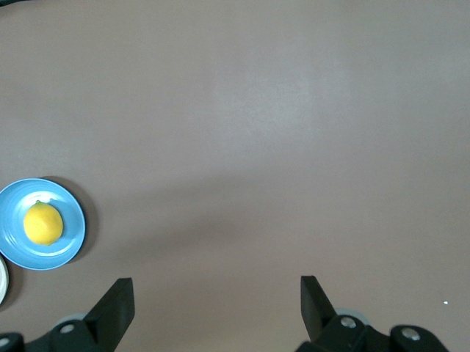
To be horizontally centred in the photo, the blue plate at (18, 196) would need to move right.
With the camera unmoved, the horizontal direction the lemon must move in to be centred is right.
